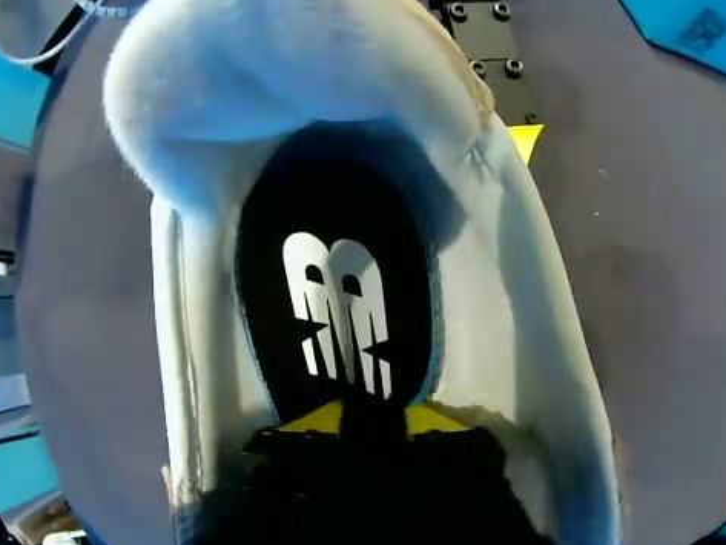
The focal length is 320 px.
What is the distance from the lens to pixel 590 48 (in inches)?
4.58

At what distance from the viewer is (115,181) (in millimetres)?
170

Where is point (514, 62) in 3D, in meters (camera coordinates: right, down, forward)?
(0.044, -0.062, 0.072)

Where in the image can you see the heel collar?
[247,56]

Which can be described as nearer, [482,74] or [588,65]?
[482,74]

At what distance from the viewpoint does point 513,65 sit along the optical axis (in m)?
0.07

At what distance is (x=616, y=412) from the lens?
110mm

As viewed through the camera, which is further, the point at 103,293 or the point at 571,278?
the point at 103,293

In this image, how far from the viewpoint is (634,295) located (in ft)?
0.37

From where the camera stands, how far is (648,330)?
4.29 inches

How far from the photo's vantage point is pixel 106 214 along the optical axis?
170 mm

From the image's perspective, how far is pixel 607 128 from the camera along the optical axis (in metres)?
0.12

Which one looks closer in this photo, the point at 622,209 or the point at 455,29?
the point at 455,29

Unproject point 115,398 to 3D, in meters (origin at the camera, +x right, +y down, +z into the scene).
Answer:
(-0.175, 0.087, 0.165)

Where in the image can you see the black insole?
(339,255)

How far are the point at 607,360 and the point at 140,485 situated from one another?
31.3 centimetres

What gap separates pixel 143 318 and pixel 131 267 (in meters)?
0.03

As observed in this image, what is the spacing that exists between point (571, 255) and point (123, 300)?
0.25 metres

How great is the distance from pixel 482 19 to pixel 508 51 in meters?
0.01
